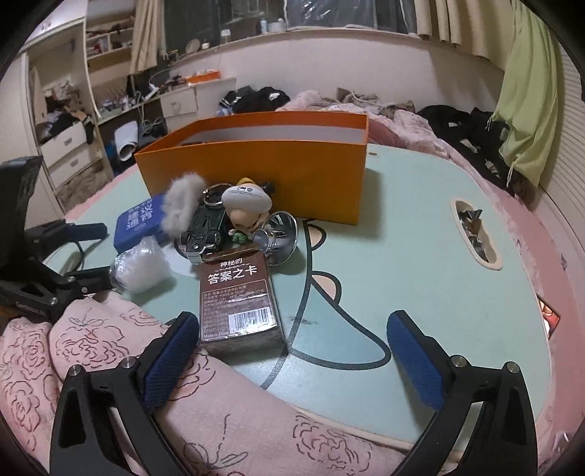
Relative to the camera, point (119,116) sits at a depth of 1243 millimeters.
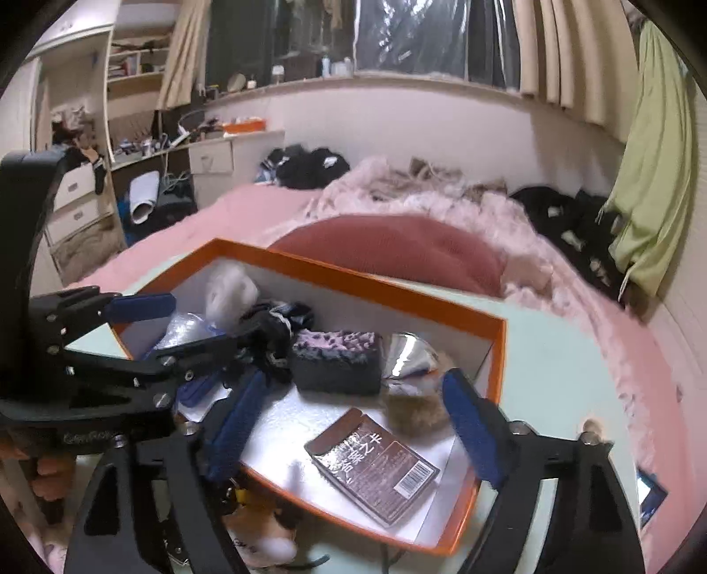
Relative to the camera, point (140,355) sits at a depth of 170 millimeters.
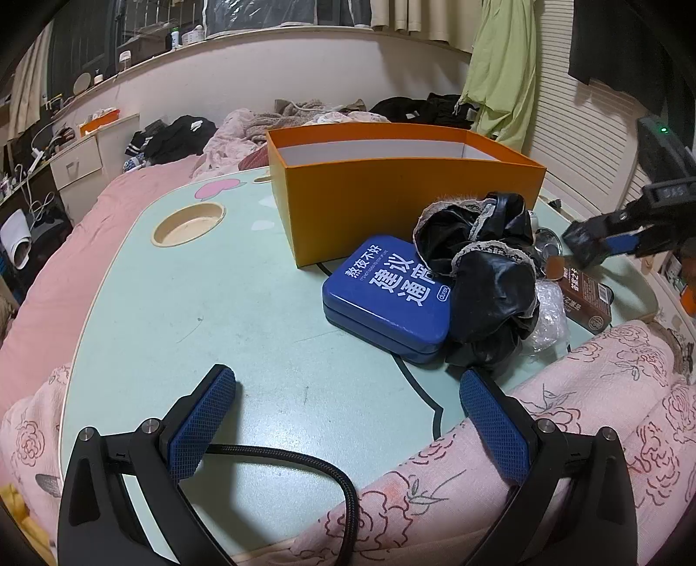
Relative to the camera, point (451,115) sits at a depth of 1017 millimeters.
